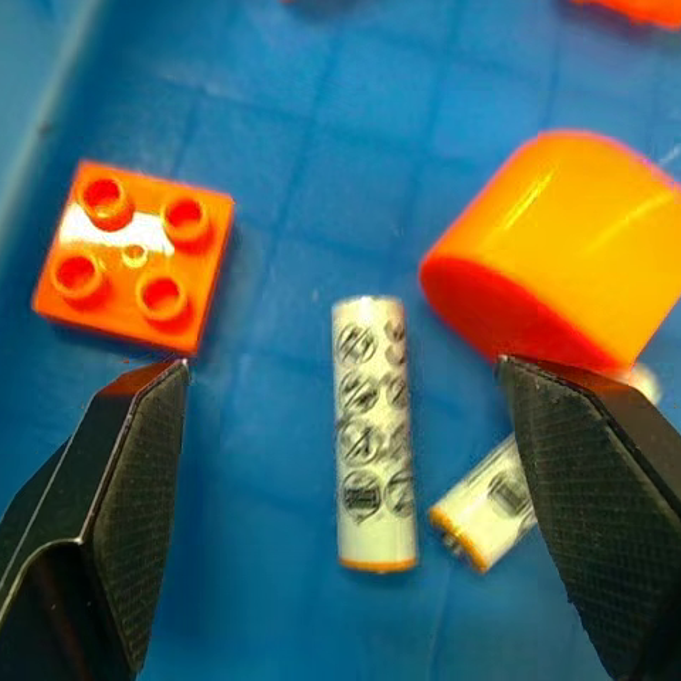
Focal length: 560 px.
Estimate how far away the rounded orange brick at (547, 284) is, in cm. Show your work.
Real span ~ 4.1 cm
Edge pixels: (496, 356), (640, 155)
Span in pixels = sqrt((640 - 496)**2 + (356 - 155)**2) = 247 px
Distance = focal length * real span / span in pixels = 560 * 4.1 / 247 = 9.3 cm
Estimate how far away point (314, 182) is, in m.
0.121
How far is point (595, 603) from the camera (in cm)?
7.3
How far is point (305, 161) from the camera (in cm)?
12.2
